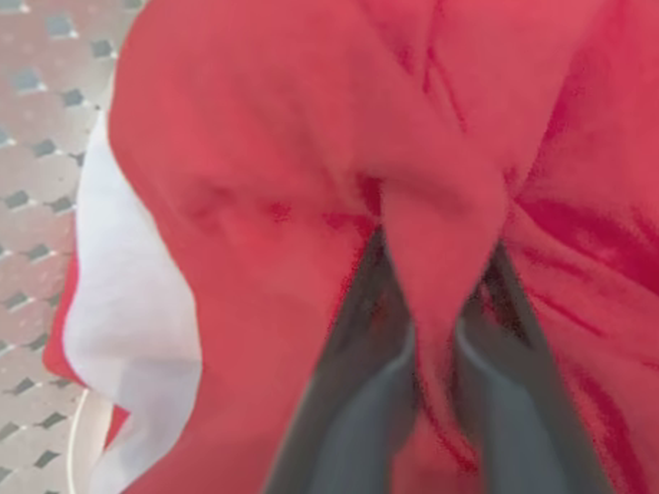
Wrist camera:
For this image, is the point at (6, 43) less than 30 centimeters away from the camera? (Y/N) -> Y.
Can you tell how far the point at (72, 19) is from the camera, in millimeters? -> 159 millimeters.
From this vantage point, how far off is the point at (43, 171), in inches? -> 7.1 inches.
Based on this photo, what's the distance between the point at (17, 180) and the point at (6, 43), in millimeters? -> 37 millimeters.
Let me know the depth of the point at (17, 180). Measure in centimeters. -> 17.6 centimeters.
